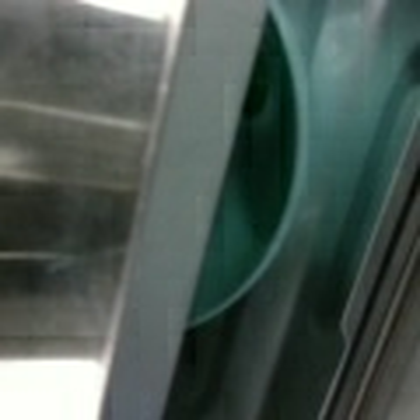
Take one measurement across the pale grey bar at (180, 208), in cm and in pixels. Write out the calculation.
Physical size ≈ 1.1 cm
Endpoints: (144, 200), (212, 216)
Apparent size = √((212 - 144)² + (216 - 200)²) = 70 px
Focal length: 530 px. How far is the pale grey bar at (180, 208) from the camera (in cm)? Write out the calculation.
Distance = focal length · physical size / apparent size = 530 · 1.1 / 70 = 8.3 cm
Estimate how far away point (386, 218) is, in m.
0.231
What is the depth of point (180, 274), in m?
0.092
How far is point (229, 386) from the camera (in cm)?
22.0
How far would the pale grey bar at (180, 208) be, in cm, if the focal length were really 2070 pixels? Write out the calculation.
Distance = focal length · physical size / apparent size = 2070 · 1.1 / 70 = 32.5 cm
